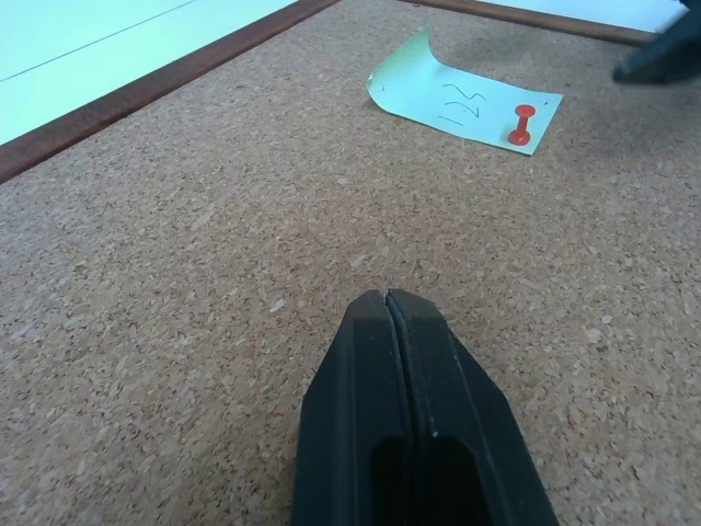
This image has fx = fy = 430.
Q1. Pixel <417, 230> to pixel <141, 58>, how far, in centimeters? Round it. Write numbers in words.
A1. Nineteen centimetres

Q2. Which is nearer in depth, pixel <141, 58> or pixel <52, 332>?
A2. Pixel <52, 332>

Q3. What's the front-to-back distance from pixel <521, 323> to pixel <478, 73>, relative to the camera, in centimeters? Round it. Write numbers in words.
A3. Nine centimetres

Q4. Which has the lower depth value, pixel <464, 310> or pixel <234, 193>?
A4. Pixel <464, 310>

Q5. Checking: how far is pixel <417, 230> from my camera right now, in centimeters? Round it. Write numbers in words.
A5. Thirteen centimetres

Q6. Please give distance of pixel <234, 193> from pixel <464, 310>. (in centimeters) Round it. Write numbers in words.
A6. Eight centimetres

